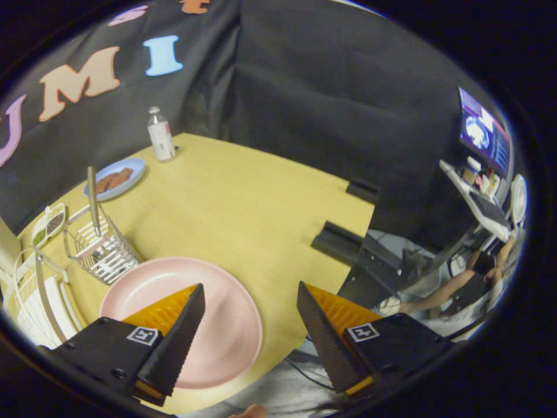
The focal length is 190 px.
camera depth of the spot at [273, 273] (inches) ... 9.7
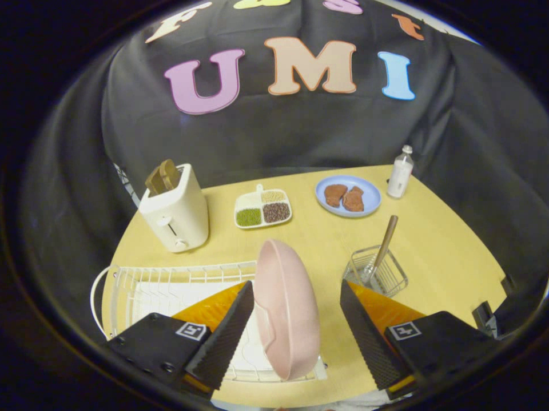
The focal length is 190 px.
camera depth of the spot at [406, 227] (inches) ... 16.8
